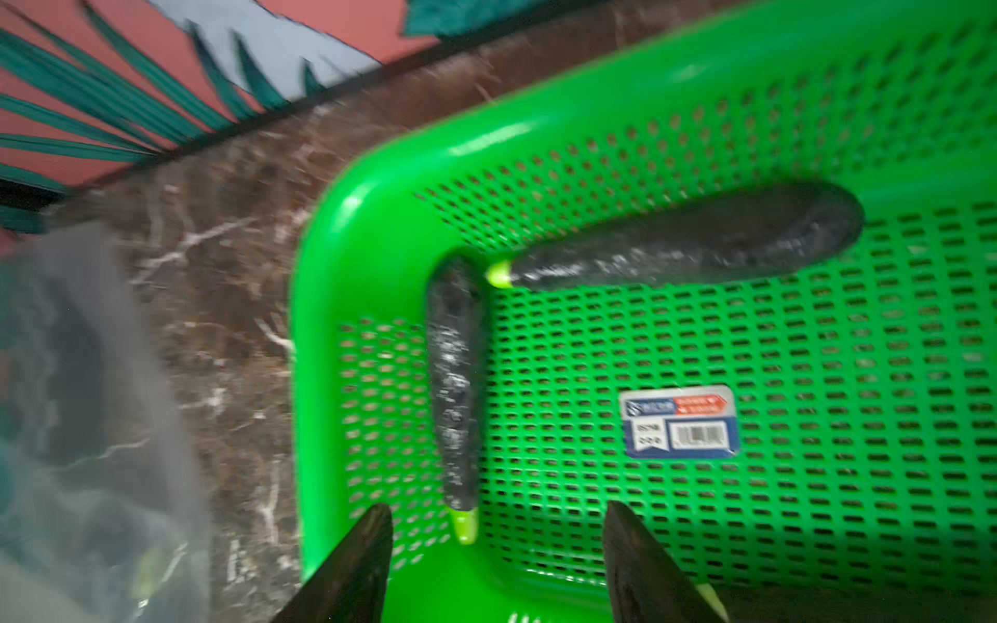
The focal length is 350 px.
If someone wants the gripper to touch the eggplant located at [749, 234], which way, right or left, should they move it in the camera's view?
right

Where should a highlight box go to cover the eggplant, left or right?
right

Suppose you stand behind the camera facing the same way. Which shoulder, right or left, is the green basket located at [849, 94] closer to?
right

